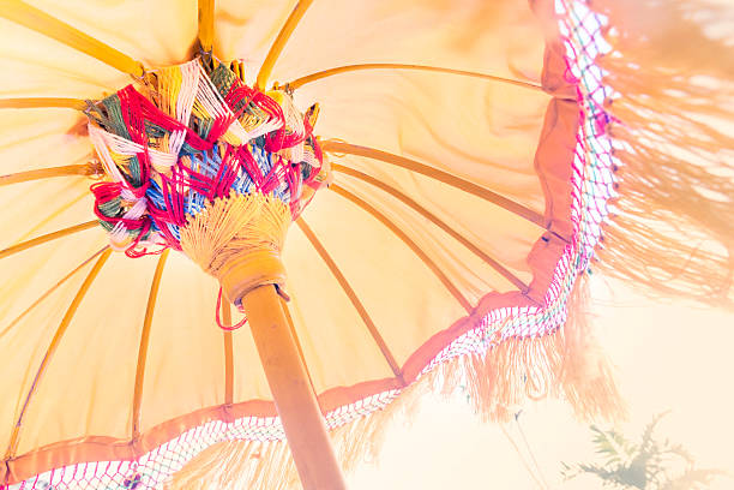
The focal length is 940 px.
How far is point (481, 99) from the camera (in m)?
1.799
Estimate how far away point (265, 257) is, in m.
1.744
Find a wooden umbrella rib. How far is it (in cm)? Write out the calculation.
Position in the image: (408, 67)
Edges: (290, 82), (542, 89)
Apparent span = sqrt((542 - 290)^2 + (89 - 82)^2) = 252 px
True span: about 50.0 cm
Depth = focal length * true span / apparent span = 940 * 50.0 / 252 = 186.5 cm
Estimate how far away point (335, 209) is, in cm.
212.3
